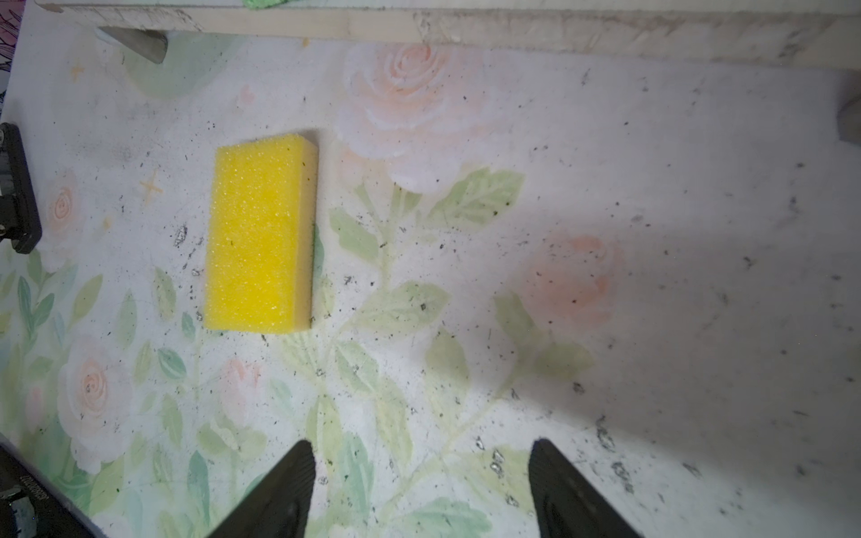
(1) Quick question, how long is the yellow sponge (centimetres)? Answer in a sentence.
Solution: I make the yellow sponge about 11.4 centimeters.
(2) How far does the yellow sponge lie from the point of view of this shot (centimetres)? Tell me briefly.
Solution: Looks like 18.9 centimeters.
